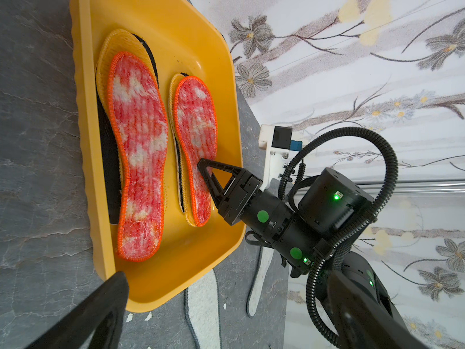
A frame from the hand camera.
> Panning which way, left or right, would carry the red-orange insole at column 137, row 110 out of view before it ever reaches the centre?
right
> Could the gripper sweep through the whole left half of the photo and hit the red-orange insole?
yes
